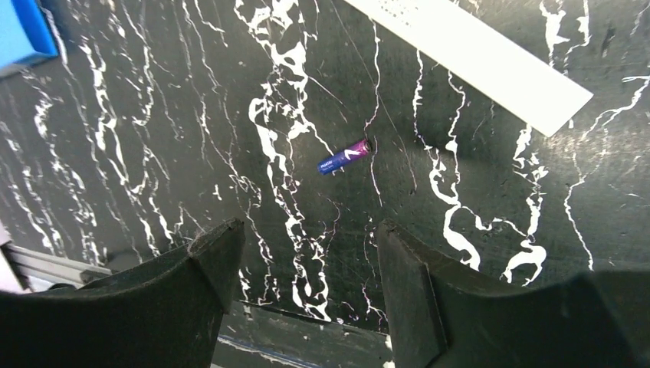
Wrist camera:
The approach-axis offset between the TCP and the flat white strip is 9 centimeters.
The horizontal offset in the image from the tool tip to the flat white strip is 9 centimeters right.
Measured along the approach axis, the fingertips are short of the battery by 9 centimeters.
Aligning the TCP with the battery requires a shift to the right.
